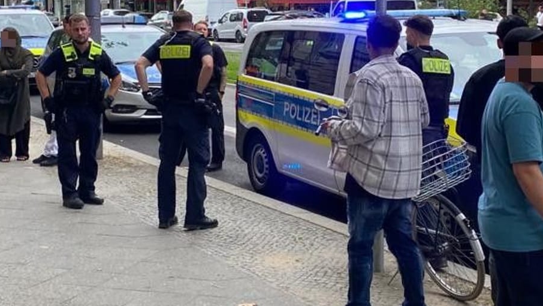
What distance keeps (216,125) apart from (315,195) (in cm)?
205

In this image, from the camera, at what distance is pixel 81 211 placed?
8.24 metres

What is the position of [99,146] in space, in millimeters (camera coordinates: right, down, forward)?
(-2022, -81, 10819)

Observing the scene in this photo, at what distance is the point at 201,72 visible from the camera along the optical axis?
728cm

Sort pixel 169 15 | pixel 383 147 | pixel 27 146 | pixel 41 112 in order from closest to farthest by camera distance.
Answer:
pixel 383 147
pixel 27 146
pixel 41 112
pixel 169 15

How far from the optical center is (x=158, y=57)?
7467 mm

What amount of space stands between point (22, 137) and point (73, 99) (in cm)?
295

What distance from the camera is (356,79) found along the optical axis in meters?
4.97

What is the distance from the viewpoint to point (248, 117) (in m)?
9.52

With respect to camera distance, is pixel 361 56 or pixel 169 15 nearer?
pixel 361 56

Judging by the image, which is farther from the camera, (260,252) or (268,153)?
(268,153)

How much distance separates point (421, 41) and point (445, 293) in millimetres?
1840

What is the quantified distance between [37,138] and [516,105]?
10.4 meters

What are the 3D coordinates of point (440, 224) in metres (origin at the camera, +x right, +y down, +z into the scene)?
(1.13, 0.47, 6.13)

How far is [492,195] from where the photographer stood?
399 centimetres

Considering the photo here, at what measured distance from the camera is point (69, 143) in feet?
28.0

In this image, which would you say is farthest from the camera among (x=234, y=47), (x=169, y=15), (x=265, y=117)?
(x=169, y=15)

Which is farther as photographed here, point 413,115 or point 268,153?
point 268,153

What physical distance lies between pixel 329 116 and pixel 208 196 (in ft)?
5.51

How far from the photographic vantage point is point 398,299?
19.2 feet

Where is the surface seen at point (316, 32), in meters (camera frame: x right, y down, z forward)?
(0.41, -1.11, 8.42)

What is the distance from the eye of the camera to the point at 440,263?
6091 millimetres

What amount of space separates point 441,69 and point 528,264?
2.85 metres
